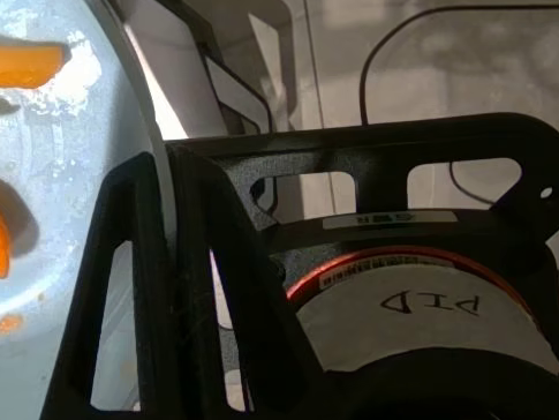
What is the Euclidean distance between the surface at x=303, y=120 and the surface at x=256, y=79?
(1) 13 cm
(2) 7 cm
(3) 9 cm
(4) 5 cm
3
Checking: how far is the surface at x=353, y=358 from my camera right now?
(1) 18 cm
(2) 9 cm
1
I need the actual distance from the surface at x=486, y=95 to the surface at x=302, y=89, not the on-screen one.
(1) 53 cm
(2) 12 cm
(3) 112 cm
(4) 25 cm
4
Of the surface at x=256, y=79 and the surface at x=175, y=122, is the latter farther from the camera?
(1) Yes
(2) No
2
From where this photo was taken, how far away is the surface at x=417, y=73?
(1) 112 cm
(2) 377 cm
(3) 692 cm
(4) 206 cm
1
Find the depth of the surface at x=303, y=120.
(1) 339 cm
(2) 114 cm
(3) 197 cm
(4) 66 cm
2
Depth of the surface at x=302, y=89 from the viewer?
(1) 243 cm
(2) 52 cm
(3) 112 cm
3
Could you estimate how far the surface at x=486, y=95 is from the camera?
(1) 114 cm
(2) 65 cm
1
